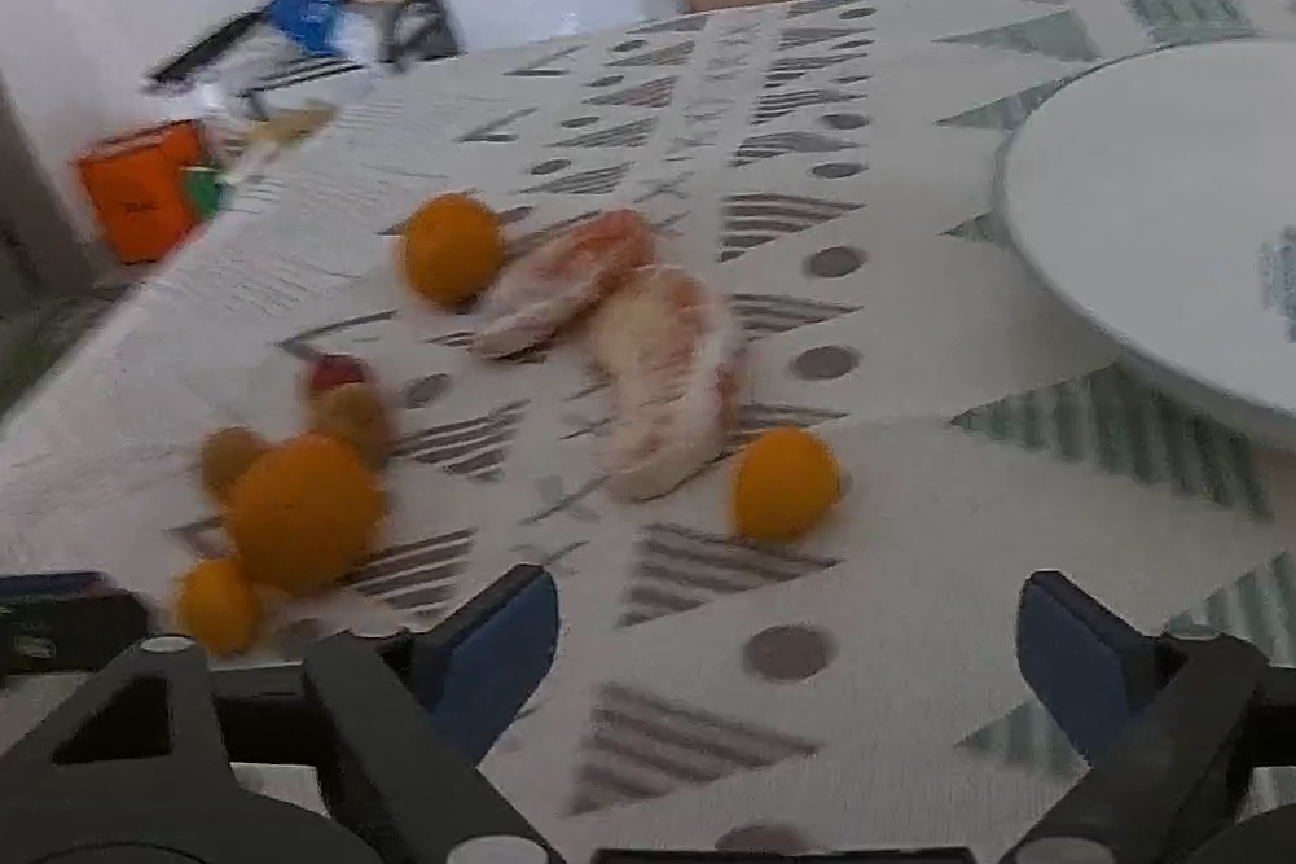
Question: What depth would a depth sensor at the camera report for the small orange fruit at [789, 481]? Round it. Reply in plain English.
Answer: The z-distance from the camera to the small orange fruit at [789, 481] is 22 cm.

